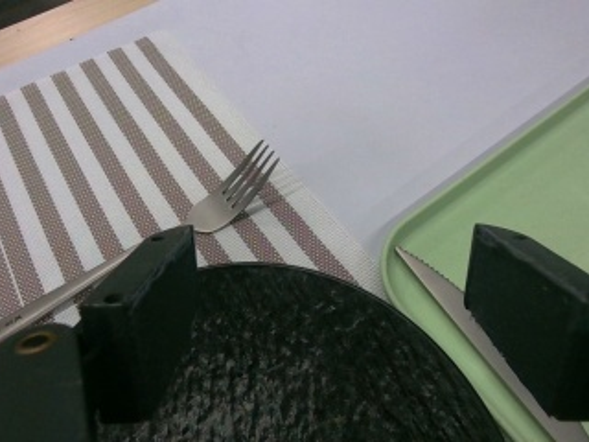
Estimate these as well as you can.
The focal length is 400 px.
Looking through the camera, the spot at (225,314) is about 7.5 inches away.
The Euclidean distance from the spot at (223,131) to the spot at (499,76) measures 7.7 inches.
The distance between the camera and the spot at (490,65) comes out to 11.1 inches.
The distance from the camera to the spot at (584,207) is 8.5 inches.
The real-world distance between the spot at (56,102) and the spot at (584,207) is approximately 13.9 inches.
Of the spot at (499,76) and the spot at (542,372), the one nearer the lens is the spot at (542,372).
The picture puts the spot at (56,102) at a depth of 11.6 inches.
